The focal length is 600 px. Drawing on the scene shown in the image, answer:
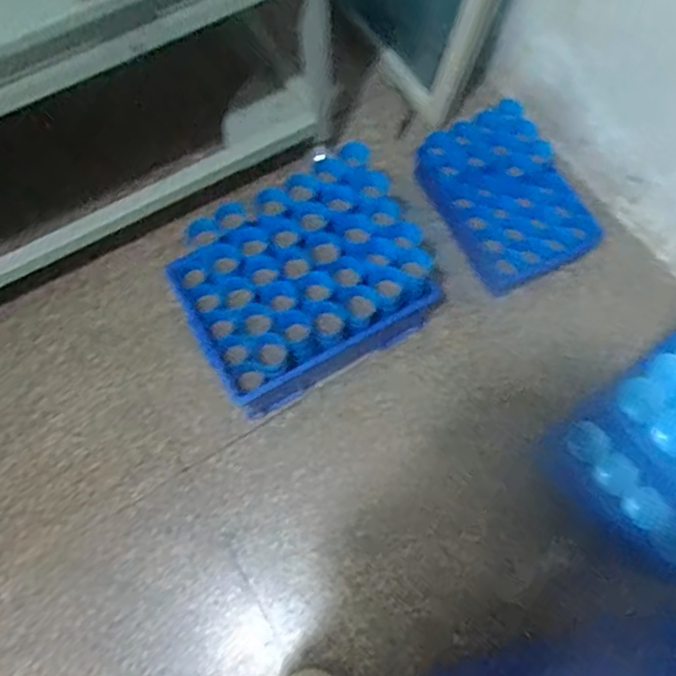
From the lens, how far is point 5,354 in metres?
1.344

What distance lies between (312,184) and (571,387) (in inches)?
27.18

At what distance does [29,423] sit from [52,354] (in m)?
0.164

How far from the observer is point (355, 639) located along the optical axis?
44.42 inches

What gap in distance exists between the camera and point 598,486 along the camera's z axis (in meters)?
0.973

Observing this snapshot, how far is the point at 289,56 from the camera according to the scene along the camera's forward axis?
1.423 m

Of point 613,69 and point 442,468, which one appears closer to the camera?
point 442,468

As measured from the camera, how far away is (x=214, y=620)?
1145 mm

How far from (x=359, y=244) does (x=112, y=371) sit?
0.615 m

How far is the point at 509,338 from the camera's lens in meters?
1.370

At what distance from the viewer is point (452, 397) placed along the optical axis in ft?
4.294

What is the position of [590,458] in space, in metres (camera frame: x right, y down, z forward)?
(0.408, 0.194, 0.969)

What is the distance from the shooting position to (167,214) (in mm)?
1440

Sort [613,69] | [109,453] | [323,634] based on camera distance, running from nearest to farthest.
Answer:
[323,634] < [109,453] < [613,69]

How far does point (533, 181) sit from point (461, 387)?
515 millimetres

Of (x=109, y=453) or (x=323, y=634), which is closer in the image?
(x=323, y=634)

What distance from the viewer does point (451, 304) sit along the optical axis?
55.15 inches

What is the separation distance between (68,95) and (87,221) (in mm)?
290

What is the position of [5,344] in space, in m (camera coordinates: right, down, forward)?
(-0.754, 0.015, 1.363)

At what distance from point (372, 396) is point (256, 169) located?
2.238 feet

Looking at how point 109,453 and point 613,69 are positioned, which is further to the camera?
point 613,69

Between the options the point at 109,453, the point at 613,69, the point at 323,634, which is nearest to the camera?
the point at 323,634

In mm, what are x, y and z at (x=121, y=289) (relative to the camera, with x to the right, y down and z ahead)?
(-521, -116, 1447)
